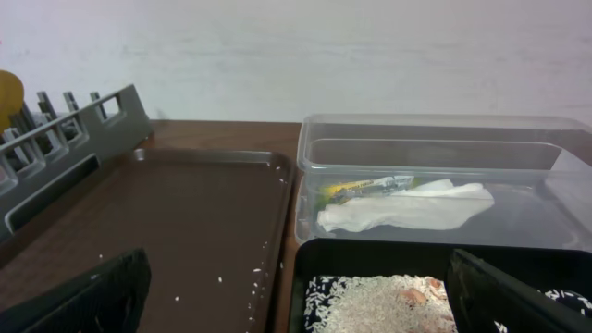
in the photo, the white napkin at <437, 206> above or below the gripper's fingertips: above
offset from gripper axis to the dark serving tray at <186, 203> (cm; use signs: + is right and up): -14, -14
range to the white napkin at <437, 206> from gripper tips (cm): 29
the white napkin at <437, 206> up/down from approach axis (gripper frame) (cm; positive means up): -11
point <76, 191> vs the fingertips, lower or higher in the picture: higher
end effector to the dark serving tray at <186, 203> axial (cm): 26
